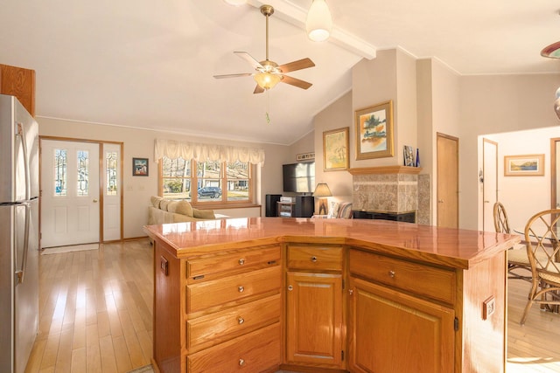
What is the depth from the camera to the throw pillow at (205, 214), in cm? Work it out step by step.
Opposite edges: (193, 213), (215, 215)
Physical size across the view ≈ 31.3 cm
Size in the image = √((215 - 193)² + (215 - 213)²) = 22 px
Focal length ≈ 270 px
Depth = focal length · physical size / size in the image = 270 · 31.3 / 22 = 384.1 cm
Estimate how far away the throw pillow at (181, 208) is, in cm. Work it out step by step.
Opposite edges: (168, 205), (192, 210)
Physical size across the view ≈ 37.2 cm
Size in the image = √((192 - 168)² + (210 - 205)²) = 25 px
Depth = focal length · physical size / size in the image = 270 · 37.2 / 25 = 401.8 cm
